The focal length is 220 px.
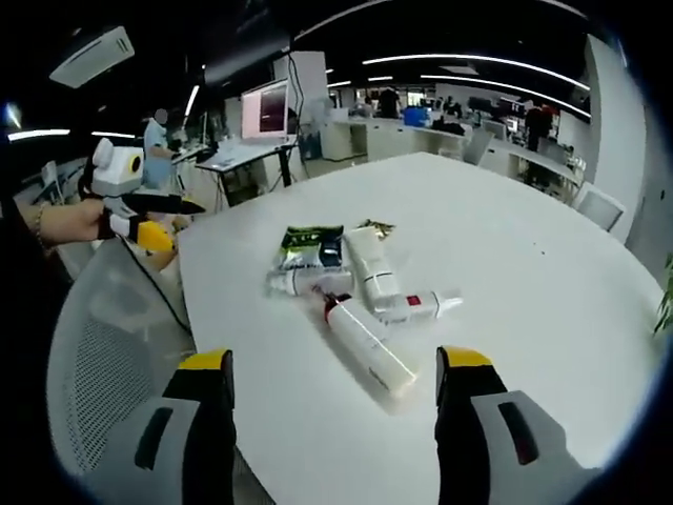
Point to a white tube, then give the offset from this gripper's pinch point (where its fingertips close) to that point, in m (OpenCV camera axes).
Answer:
[370,268], offset (0.041, -0.035, 0.178)

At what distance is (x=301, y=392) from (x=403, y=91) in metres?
6.17

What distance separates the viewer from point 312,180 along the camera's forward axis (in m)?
0.73

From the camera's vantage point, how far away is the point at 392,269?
342 millimetres

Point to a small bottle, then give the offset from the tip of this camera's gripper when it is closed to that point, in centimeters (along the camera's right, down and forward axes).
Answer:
[310,281], offset (-4.2, -1.8, 17.2)

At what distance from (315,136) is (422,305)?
13.748ft

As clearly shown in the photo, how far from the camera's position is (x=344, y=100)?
4528 mm

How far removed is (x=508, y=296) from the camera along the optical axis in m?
0.26

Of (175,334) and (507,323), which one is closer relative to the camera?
(507,323)

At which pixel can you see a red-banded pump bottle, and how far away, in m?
(368,345), 0.205 m

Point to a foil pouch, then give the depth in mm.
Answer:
[310,247], 400 mm

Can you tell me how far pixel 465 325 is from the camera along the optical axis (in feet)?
0.79

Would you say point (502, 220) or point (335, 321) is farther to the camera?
point (502, 220)

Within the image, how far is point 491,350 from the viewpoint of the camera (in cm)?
20.2

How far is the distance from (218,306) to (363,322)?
0.23 meters

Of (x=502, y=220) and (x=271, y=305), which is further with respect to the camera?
(x=502, y=220)

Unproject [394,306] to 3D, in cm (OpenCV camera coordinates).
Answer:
(7.3, 6.2, 25.1)

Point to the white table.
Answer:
(526, 263)

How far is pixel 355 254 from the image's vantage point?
1.151 ft

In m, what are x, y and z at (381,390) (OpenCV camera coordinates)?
(0.049, 0.141, 0.194)

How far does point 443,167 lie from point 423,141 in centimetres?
199.0

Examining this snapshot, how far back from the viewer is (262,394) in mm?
198
